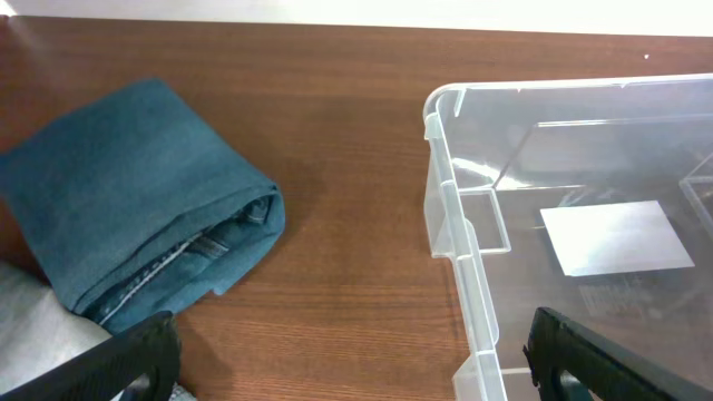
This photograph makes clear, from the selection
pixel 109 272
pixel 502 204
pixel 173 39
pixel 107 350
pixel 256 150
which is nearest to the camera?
pixel 107 350

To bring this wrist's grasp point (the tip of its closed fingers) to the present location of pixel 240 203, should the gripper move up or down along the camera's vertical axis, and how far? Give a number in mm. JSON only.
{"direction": "up", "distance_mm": 32}

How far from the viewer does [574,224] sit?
1.180 ft

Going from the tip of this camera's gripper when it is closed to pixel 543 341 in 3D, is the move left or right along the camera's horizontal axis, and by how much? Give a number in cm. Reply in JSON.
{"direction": "right", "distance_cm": 4.7}

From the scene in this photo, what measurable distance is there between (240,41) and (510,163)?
411 mm

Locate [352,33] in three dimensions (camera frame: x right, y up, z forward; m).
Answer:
(-0.007, 0.244, 0.527)

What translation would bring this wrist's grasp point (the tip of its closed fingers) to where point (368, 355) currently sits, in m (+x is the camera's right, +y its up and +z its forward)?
(0.010, -0.096, 0.208)

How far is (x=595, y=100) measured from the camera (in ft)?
0.932

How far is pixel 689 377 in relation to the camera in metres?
0.290

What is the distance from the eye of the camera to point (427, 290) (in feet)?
1.088

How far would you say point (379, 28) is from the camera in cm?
53.2

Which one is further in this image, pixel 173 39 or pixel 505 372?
pixel 173 39

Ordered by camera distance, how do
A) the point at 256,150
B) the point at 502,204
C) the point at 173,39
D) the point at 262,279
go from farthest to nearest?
the point at 173,39, the point at 256,150, the point at 502,204, the point at 262,279

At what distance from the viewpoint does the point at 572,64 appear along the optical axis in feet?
1.602

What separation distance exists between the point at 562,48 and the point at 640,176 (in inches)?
9.02

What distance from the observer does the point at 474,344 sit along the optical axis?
18.1cm

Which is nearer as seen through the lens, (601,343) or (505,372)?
(601,343)

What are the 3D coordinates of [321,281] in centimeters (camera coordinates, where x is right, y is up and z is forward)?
(-3.3, -7.4, 33.7)

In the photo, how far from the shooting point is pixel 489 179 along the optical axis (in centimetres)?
36.5

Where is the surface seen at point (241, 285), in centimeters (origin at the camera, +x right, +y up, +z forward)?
(-10.8, -7.8, 33.5)

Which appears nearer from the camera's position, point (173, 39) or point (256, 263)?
point (256, 263)

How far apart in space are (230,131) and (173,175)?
12.1 centimetres

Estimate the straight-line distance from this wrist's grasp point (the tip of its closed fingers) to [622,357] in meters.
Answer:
0.058

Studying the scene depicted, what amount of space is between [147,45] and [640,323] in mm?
677

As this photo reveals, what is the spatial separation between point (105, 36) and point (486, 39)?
0.561 meters

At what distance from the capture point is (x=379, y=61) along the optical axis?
494 millimetres

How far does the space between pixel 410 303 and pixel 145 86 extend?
368 mm
